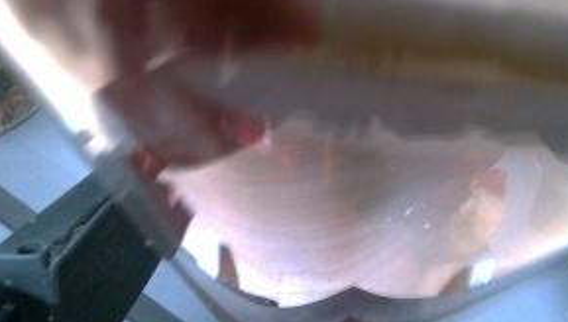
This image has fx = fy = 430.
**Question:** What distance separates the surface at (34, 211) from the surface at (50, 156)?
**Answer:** around 2.5 centimetres

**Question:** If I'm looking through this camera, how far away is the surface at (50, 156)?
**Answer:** around 18.7 centimetres

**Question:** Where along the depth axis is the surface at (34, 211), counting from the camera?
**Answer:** around 17.5 centimetres

